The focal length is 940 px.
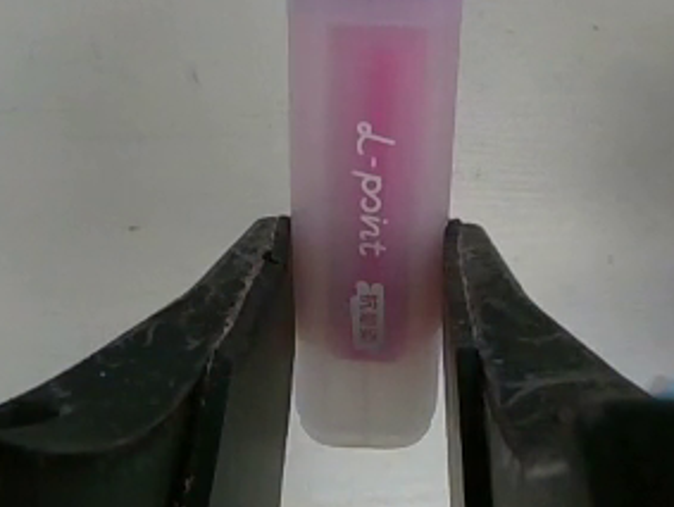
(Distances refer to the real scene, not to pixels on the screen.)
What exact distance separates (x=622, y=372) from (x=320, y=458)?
0.331 feet

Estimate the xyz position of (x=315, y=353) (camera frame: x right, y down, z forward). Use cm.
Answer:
(-0.3, 1.5, 14.7)

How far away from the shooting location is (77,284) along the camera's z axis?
0.977ft

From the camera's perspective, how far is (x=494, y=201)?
30.6 cm

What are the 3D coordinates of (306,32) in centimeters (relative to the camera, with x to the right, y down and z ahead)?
(-0.4, -3.0, 12.4)

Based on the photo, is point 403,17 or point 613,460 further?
point 403,17

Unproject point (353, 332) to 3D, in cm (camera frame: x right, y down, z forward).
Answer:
(0.3, 1.1, 14.3)

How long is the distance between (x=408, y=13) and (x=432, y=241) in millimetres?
36

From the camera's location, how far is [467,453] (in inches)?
3.45

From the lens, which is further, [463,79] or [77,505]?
[463,79]

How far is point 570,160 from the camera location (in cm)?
30.8

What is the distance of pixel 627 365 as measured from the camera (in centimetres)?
30.5

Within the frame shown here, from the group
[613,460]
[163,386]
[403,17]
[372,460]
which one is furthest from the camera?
[372,460]

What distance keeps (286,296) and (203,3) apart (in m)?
0.198

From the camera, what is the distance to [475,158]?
30.6cm

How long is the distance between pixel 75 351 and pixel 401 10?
0.681 ft

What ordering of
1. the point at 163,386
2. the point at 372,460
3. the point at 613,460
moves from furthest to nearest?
1. the point at 372,460
2. the point at 163,386
3. the point at 613,460

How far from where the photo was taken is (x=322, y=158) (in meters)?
0.131

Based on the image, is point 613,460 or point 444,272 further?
point 444,272

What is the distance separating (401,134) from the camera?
0.418ft

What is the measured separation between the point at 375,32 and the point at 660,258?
0.216m

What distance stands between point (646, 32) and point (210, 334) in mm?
259

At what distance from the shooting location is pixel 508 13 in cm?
31.0
